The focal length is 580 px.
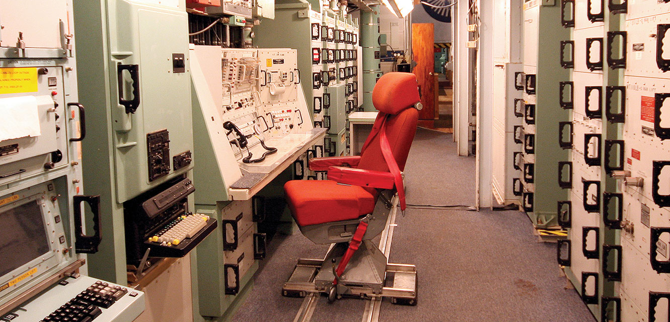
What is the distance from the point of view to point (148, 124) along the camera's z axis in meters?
2.40

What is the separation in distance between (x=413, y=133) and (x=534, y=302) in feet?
4.24

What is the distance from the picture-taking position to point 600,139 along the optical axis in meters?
2.88

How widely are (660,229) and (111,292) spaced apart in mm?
1922

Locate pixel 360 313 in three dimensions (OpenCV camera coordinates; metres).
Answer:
(0.16, 0.92, 3.47)

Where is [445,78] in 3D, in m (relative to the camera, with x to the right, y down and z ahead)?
(2.66, -1.97, 13.77)

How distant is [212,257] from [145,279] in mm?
715

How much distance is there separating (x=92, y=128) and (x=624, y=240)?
235 cm

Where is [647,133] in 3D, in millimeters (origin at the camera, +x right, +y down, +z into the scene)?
(1266, -109, 2280)

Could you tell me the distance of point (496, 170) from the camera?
584 centimetres

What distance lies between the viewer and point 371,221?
3536 millimetres

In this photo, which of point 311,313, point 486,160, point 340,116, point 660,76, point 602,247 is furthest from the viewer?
point 340,116

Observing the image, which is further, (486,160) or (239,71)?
(486,160)

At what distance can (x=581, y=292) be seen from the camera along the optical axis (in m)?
3.08

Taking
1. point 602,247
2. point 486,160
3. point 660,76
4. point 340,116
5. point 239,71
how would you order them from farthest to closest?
point 340,116
point 486,160
point 239,71
point 602,247
point 660,76

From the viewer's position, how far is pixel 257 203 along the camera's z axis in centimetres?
387

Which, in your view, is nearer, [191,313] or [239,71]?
[191,313]

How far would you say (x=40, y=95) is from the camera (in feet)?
5.67

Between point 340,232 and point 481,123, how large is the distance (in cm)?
272

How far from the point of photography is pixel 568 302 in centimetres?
350

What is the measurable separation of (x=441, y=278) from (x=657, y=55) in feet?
7.61

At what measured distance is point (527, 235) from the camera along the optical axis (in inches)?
192

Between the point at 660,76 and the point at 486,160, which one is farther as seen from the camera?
the point at 486,160
